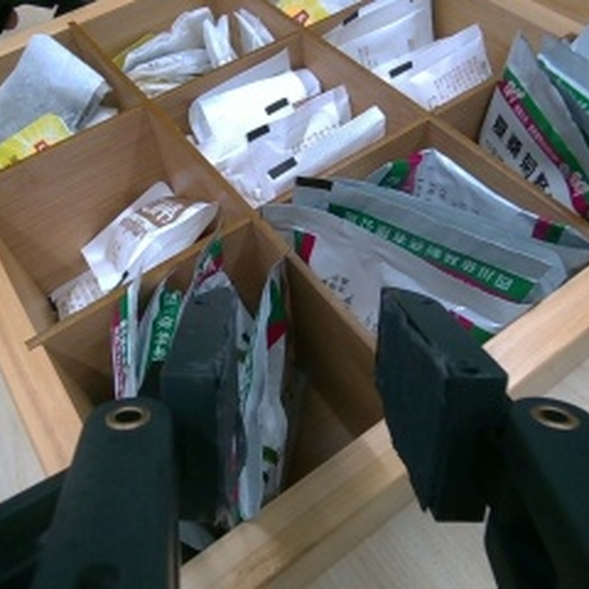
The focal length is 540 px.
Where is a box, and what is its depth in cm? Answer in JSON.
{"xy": [18, 219], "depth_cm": 19.1}
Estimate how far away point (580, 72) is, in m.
0.166
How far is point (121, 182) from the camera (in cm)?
20.7
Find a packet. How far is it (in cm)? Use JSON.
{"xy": [494, 261], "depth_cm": 14.2}
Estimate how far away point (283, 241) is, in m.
0.148
